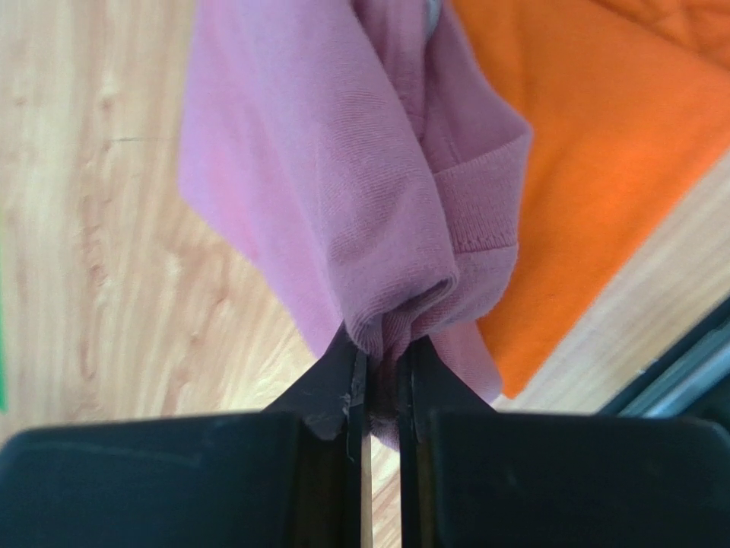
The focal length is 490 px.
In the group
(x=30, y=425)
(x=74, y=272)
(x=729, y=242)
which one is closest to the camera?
(x=729, y=242)

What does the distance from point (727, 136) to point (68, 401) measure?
604 millimetres

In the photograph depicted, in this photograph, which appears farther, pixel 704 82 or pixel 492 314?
pixel 492 314

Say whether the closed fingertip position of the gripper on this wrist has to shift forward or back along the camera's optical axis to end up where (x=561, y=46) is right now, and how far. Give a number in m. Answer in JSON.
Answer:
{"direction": "forward", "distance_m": 0.058}

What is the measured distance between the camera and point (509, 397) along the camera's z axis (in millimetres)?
296

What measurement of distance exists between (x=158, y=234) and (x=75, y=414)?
29.4cm

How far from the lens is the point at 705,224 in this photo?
21.9 centimetres

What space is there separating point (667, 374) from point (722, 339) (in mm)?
34

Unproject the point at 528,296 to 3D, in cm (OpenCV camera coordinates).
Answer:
(8.8, 1.2, 25.9)

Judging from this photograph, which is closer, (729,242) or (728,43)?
(728,43)

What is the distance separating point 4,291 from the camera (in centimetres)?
48.3

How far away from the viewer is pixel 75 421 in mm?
544

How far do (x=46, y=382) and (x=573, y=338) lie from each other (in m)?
0.527

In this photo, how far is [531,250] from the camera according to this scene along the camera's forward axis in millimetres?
248

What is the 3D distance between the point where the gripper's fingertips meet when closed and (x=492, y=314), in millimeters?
137

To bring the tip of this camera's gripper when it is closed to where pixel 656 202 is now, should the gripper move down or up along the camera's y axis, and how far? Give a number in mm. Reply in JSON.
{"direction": "up", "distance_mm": 50}

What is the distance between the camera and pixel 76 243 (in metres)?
0.408

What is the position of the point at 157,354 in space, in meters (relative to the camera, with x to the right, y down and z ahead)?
(-0.178, 0.069, 0.431)

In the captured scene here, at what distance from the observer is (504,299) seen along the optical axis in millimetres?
264

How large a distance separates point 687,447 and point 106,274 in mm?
445

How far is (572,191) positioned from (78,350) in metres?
0.461

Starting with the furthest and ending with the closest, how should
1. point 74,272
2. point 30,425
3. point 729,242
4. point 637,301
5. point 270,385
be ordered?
1. point 30,425
2. point 74,272
3. point 270,385
4. point 637,301
5. point 729,242

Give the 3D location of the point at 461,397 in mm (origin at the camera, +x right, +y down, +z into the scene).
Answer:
(17, 22, 86)

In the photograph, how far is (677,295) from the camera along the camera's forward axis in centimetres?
23.8

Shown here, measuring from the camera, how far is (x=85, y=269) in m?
0.418

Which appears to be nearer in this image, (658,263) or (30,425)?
(658,263)

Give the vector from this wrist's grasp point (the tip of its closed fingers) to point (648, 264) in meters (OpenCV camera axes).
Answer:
(0.135, -0.021, 0.088)
